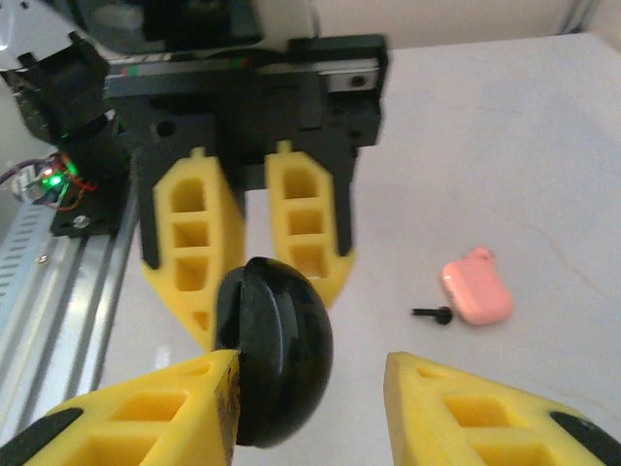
What's the camera depth reading for the dark earbud near (433,314)? Answer in meters. Reply in plain English.
The depth at the dark earbud near (433,314) is 0.312 m.
Depth reading at the pink case near (475,293)? Answer in meters. Reply in plain English.
The camera sees the pink case near (475,293) at a depth of 0.310 m.
Any idea how far the dark earbud near (433,314) is from the pink case near (475,293)? Answer in meters. Reply in plain English.
The distance separating the dark earbud near (433,314) and the pink case near (475,293) is roughly 0.038 m.
